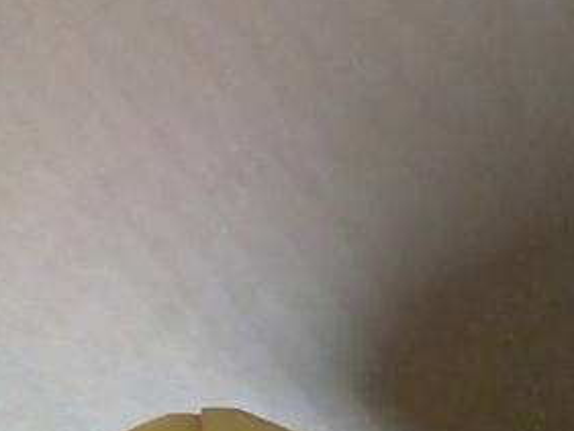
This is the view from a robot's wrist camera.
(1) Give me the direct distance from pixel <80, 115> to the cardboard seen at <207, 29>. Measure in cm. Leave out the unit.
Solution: 3.1
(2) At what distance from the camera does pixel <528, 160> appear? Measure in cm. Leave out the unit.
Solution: 10.5
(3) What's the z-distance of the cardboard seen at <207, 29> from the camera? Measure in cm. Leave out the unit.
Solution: 12.6
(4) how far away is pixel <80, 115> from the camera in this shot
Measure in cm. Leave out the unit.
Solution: 14.1
